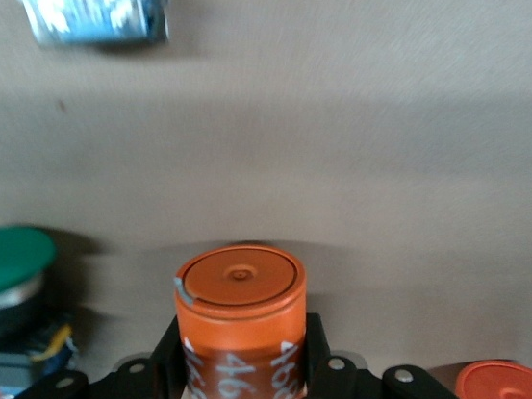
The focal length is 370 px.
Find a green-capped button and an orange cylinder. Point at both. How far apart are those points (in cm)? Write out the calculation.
Green-capped button: at (0, 258), depth: about 13.5 cm
Orange cylinder: at (240, 294), depth: about 12.1 cm
Gap across the image: about 8.9 cm
Depth gap = 13.5 - 12.1 = 1.4 cm
Distance = sqrt(gap across the image^2 + depth gap^2) = sqrt(8.9^2 + 1.4^2) = 9.0 cm
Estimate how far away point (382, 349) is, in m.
0.170
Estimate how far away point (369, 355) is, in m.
0.171
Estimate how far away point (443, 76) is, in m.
0.137
